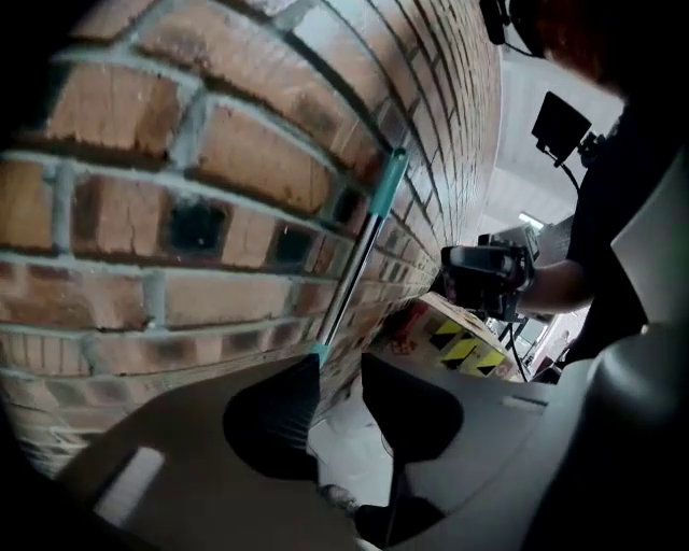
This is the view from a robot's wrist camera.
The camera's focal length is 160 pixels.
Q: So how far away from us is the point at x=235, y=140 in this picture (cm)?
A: 7.2 cm
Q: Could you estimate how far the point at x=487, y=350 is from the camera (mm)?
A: 358 mm
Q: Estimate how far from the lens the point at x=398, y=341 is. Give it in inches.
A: 20.4 in
